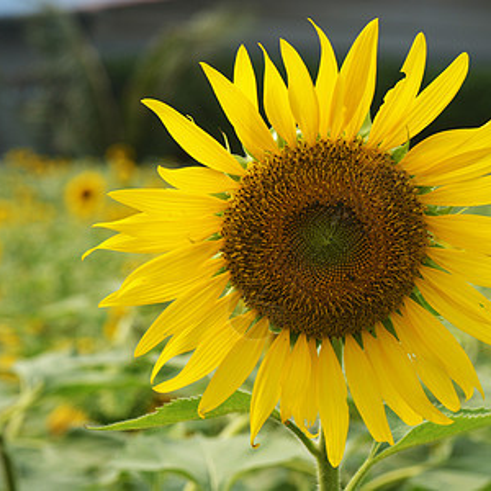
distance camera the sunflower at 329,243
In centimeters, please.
60.1 cm

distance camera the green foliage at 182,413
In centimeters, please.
52.6 cm

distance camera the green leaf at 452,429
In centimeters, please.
52.3 cm

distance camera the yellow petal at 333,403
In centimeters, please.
55.3 cm

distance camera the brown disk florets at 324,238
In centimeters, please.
60.2 cm

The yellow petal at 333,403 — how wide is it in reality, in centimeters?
1.3 cm

